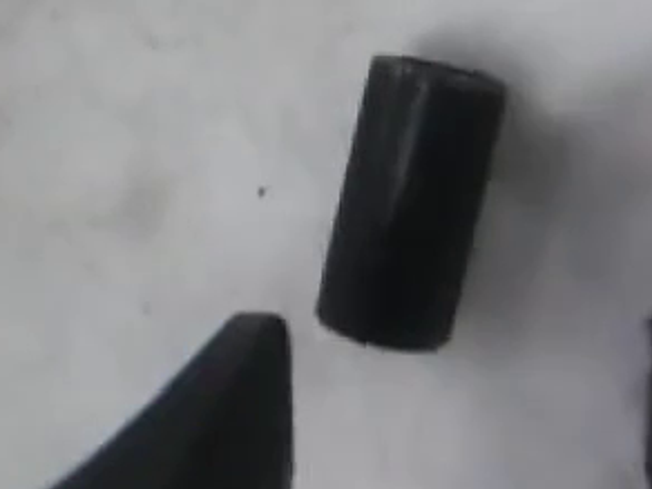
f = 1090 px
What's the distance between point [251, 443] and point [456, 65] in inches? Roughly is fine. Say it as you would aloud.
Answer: Two inches.
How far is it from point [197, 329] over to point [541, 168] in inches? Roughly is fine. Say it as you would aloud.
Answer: Two inches.
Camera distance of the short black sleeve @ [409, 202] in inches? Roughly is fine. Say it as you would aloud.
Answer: Five inches.
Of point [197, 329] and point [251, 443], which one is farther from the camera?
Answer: Point [197, 329].
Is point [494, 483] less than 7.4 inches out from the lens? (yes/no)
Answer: Yes.
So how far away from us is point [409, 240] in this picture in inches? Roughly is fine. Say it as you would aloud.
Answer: Five inches.
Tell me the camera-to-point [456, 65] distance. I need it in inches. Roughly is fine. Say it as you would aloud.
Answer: Five inches.
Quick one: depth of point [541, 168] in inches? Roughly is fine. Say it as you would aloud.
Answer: Five inches.
